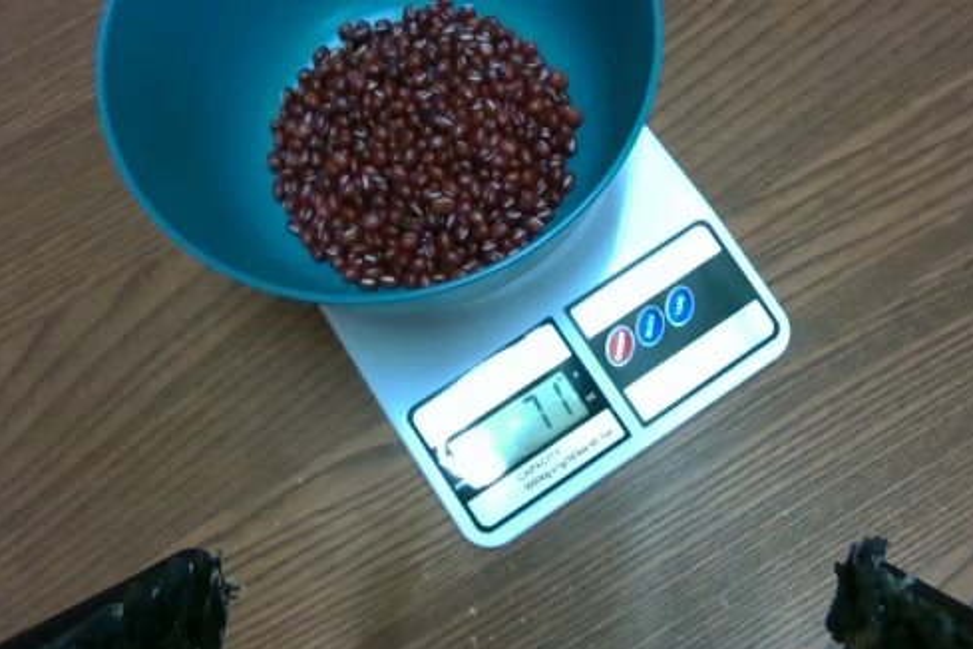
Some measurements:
I'm the arm. In my wrist camera, how far is the blue bowl at (199, 60) above or below where I'm pointing, in cm?
6.8 cm up.

Give the distance from the end effector fingertips to the white scale at (530, 381). Measure in cm.
Approx. 15.7 cm.

If the hand keeps moving straight where it points, how far until the fingertips are level with the blue bowl at (199, 60), in cm?
Approx. 17.3 cm.

What side-to-side motion aligns the claw with the blue bowl at (199, 60), in cm?
11.7 cm left.

